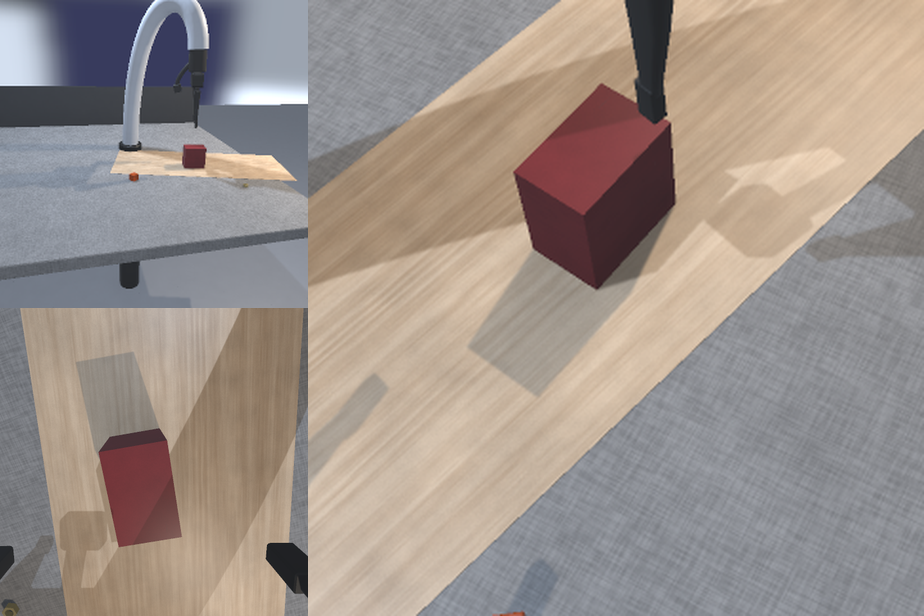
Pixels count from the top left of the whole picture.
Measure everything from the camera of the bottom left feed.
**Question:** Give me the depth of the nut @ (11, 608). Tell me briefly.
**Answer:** Somewhere near 26.6 cm.

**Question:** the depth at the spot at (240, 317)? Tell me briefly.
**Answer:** 22.2 cm from the camera.

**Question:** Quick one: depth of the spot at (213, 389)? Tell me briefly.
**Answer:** 23.4 cm or so.

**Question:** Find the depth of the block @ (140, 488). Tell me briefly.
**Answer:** It's 17.9 cm away.

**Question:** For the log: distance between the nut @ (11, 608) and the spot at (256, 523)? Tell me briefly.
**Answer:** Roughly 25.2 cm.

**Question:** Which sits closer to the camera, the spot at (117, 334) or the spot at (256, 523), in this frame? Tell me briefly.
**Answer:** The spot at (117, 334) is the nearer one.

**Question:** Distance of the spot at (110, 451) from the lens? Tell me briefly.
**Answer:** Estimated at 17.2 cm.

